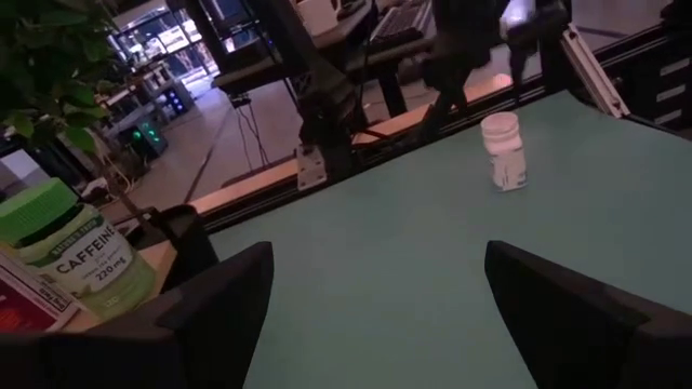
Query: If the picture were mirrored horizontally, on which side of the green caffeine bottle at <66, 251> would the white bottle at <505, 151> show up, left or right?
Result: left
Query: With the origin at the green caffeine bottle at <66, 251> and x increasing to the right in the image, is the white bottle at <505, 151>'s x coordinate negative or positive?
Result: positive
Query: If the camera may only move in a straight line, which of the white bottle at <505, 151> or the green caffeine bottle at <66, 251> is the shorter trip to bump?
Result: the green caffeine bottle
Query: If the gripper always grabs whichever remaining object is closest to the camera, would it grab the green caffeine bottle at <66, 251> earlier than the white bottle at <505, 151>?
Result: yes
